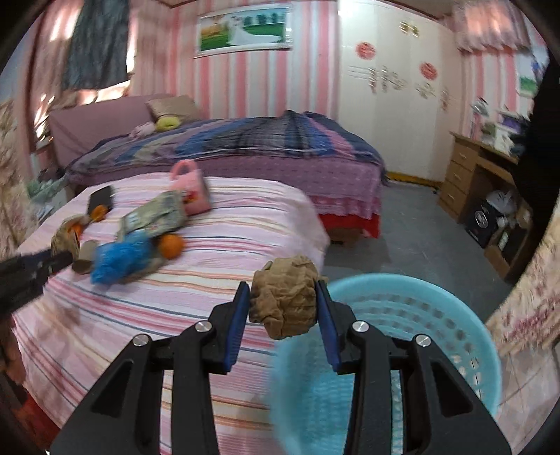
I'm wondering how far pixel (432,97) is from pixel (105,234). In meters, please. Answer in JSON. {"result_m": 2.80}
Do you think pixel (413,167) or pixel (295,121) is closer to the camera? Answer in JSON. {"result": "pixel (295,121)"}
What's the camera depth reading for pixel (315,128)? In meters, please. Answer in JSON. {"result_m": 1.25}
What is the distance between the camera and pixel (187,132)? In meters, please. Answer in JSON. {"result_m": 1.32}
